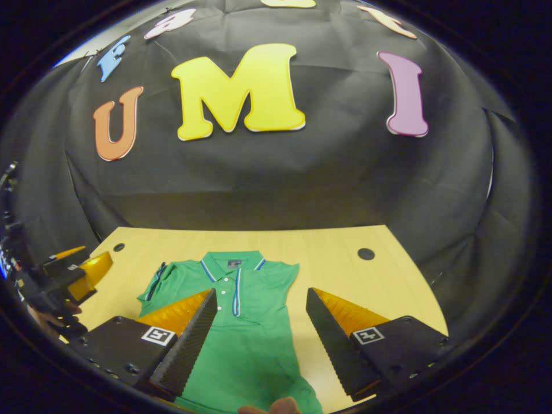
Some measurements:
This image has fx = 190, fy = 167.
Input: Can you tell if the surface at (294, 85) is more than 16 cm away from the camera? Answer yes or no.
Output: yes
Input: Give a pixel on the table, and its distance along the optical axis in centimetres.
Output: (340, 253), 49.9 cm
